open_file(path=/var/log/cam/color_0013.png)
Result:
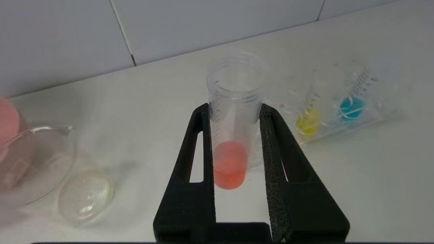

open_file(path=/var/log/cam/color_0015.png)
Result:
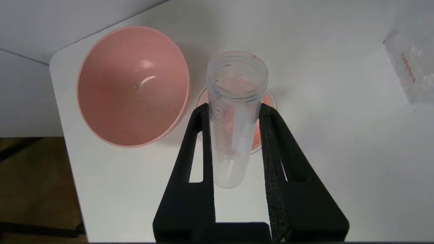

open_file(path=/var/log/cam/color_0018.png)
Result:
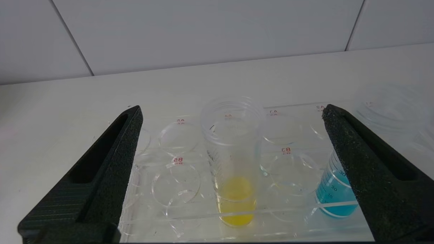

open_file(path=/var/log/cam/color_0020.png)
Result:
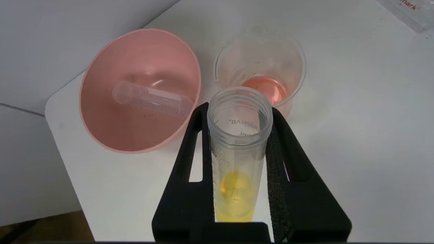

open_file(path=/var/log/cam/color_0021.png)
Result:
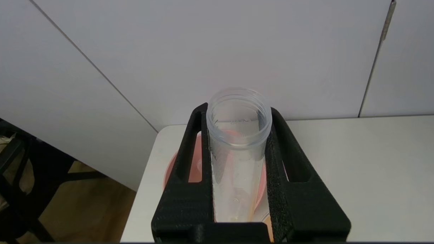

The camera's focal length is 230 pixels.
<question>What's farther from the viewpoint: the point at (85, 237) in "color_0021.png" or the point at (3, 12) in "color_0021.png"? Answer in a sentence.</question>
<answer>It's the point at (85, 237) in "color_0021.png".</answer>
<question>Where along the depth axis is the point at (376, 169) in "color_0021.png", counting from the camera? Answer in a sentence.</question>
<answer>I'd say 33.2cm.</answer>
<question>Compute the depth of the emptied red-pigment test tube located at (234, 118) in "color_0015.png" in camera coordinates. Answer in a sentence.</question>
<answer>I'd say 11.9cm.</answer>
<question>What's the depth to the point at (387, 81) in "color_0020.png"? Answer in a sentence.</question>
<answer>The point at (387, 81) in "color_0020.png" sits about 27.9cm away.</answer>
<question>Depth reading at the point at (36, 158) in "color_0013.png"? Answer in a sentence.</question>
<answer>It's 33.0cm away.</answer>
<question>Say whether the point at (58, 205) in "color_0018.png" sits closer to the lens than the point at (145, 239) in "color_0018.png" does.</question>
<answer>Yes.</answer>
